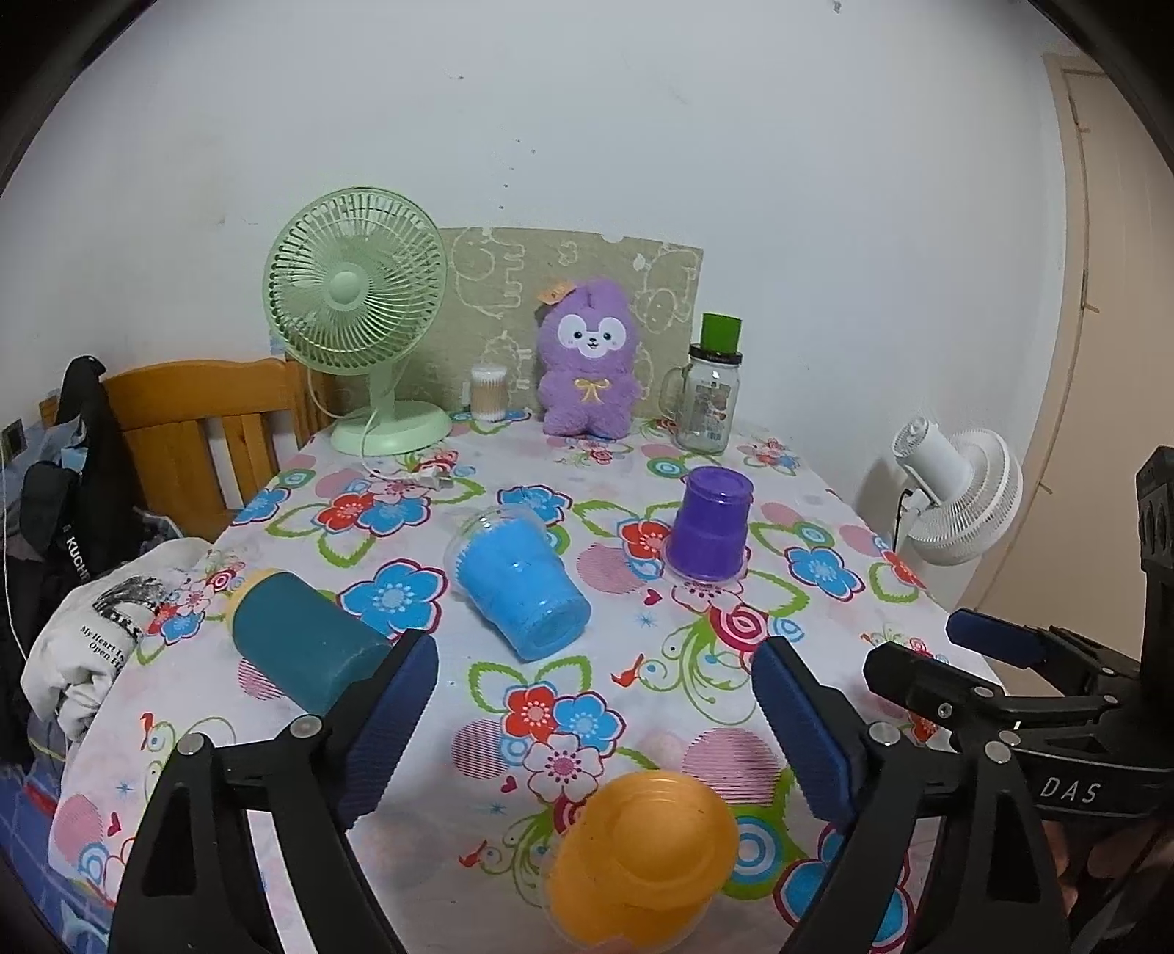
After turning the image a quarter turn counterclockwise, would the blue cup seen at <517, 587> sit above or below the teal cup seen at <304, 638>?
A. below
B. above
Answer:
B
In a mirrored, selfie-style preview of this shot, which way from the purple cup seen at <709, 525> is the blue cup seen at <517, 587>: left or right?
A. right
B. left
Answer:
A
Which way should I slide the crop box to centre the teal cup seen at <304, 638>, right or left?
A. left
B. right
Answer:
A
